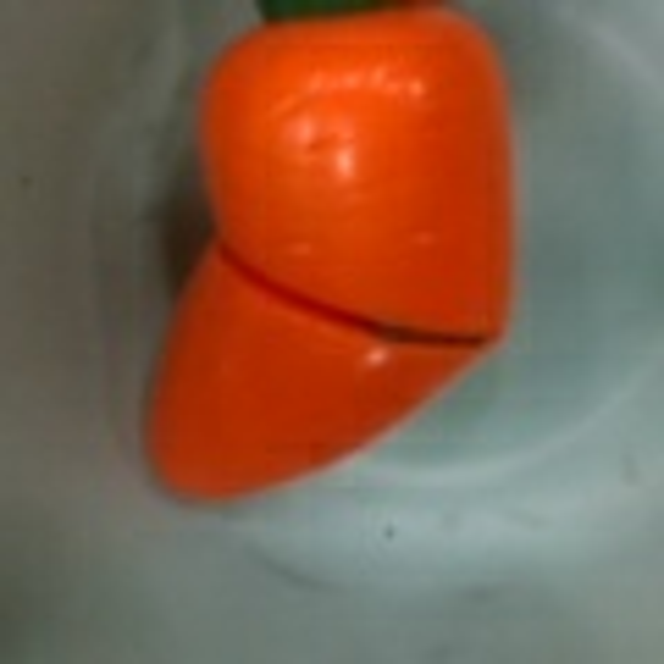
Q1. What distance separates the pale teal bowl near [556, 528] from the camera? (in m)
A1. 0.136 meters, roughly.

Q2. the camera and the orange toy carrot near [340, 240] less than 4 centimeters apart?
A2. nope

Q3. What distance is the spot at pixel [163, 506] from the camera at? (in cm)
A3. Somewhere near 12.4 centimeters.

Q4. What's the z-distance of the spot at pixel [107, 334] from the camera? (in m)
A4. Looks like 0.115 meters.

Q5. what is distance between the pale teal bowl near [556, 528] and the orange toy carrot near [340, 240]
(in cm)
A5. Looks like 7.0 centimeters.

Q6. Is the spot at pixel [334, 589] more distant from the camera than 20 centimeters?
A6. nope

